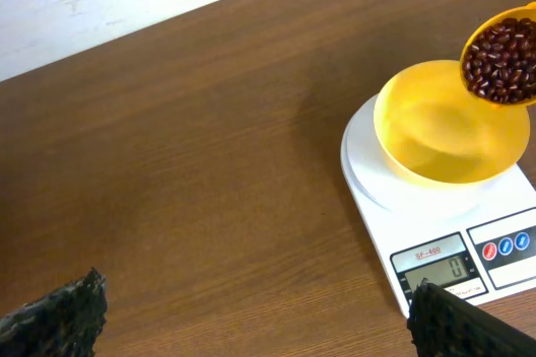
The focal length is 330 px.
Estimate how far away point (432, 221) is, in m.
0.304
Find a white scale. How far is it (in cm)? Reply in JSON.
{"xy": [484, 245], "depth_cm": 29.3}
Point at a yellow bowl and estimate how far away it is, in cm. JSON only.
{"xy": [453, 140], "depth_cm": 30.9}
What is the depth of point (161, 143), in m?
0.418
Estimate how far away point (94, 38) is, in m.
0.495
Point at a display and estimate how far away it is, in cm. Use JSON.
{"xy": [447, 271], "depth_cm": 29.2}
